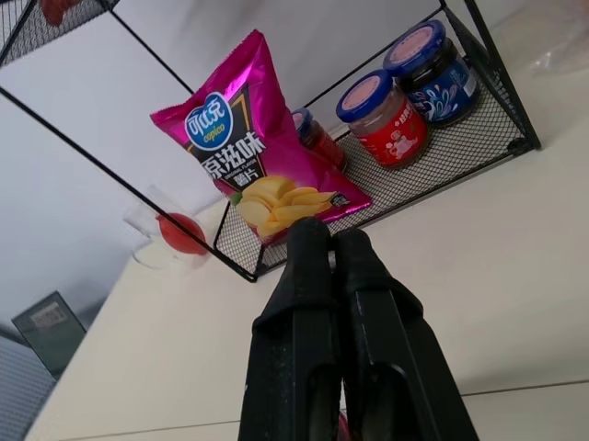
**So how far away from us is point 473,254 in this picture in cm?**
Approximately 24.8 cm

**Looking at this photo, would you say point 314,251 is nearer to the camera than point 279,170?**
Yep

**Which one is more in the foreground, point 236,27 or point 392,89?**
Point 392,89

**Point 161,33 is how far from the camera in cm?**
Approximately 48.6 cm

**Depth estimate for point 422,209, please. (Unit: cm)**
Approximately 30.6 cm

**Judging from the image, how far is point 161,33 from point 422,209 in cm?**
Approximately 41.8 cm

